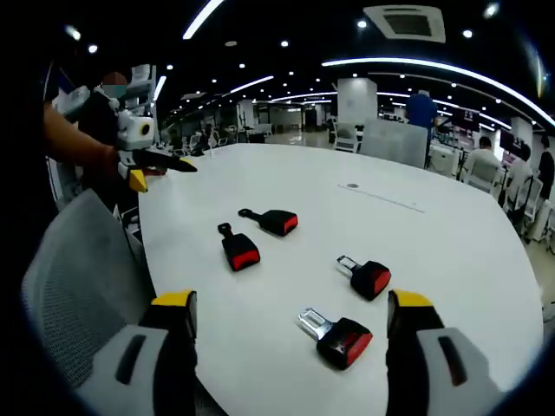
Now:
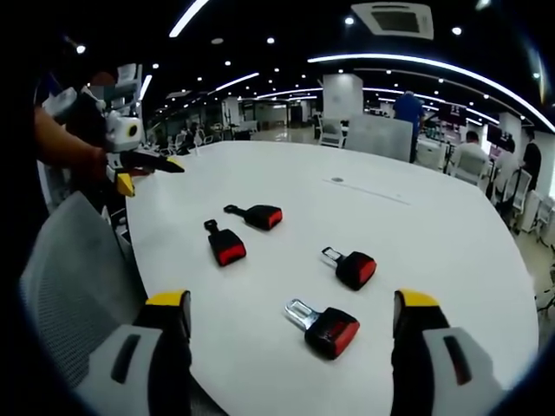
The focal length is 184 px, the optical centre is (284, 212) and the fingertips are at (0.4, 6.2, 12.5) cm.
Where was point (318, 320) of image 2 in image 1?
[331, 330]
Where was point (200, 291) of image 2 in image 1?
[212, 295]
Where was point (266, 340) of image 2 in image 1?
[278, 348]
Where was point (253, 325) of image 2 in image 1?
[265, 332]
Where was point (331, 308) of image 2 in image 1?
[345, 318]
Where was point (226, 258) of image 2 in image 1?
[240, 263]
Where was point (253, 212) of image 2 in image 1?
[268, 217]
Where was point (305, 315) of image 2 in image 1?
[318, 324]
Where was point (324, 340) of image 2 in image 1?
[336, 351]
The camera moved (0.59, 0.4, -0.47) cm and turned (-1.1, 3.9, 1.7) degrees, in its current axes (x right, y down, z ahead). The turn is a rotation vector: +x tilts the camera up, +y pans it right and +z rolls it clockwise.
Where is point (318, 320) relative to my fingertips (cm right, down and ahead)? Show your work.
In image 1: (331, 330)
Lens distortion: too large to triangulate
Estimated depth ≈ 17.1 cm
Right of the camera ≈ 3.7 cm
Down from the camera ≈ 11.6 cm
From the fingertips = (right, down, depth) − fingertips = (3.7, 11.6, 17.1) − (0.4, 6.2, 12.5) = (3.3, 5.4, 4.6) cm
Is that point where the fingertips would close? no
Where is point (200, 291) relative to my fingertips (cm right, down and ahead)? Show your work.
In image 1: (212, 295)
Lens distortion: too large to triangulate
Estimated depth ≈ 23.2 cm
Right of the camera ≈ -12.2 cm
Down from the camera ≈ 11.6 cm
From the fingertips = (right, down, depth) − fingertips = (-12.2, 11.6, 23.2) − (0.4, 6.2, 12.5) = (-12.6, 5.4, 10.7) cm
Is that point where the fingertips would close? no
